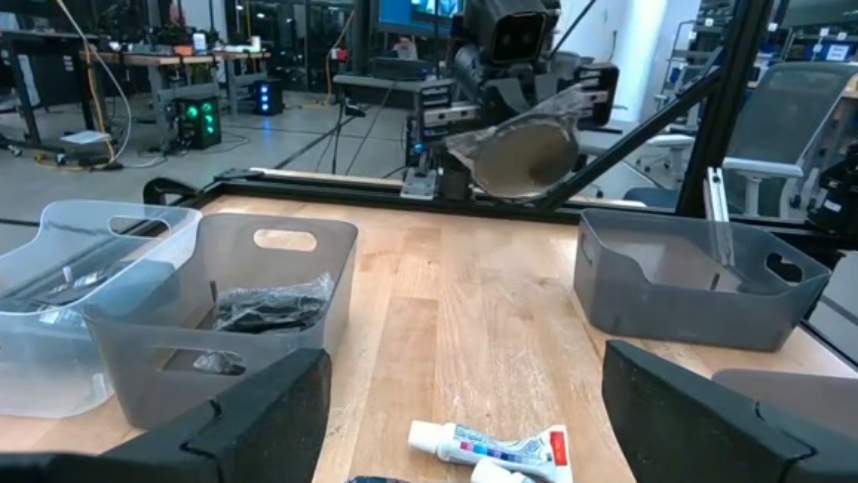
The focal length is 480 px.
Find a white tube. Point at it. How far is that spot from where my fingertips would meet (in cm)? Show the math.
Where the fingertips would meet: at (466, 357), depth ≈ 11.0 cm
White tube: at (533, 455), depth ≈ 29.5 cm
Forward = object depth - fingertip depth = 29.5 - 11.0 = 18.5 cm
Right of the fingertips ≈ 5.9 cm
Down from the fingertips ≈ 9.3 cm
Straight-line distance = √(forward² + right² + down²) = √(18.5² + 5.9² + 9.3²) = 21.5 cm
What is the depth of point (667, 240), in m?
0.54
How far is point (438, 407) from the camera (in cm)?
35.3
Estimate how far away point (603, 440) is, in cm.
33.6
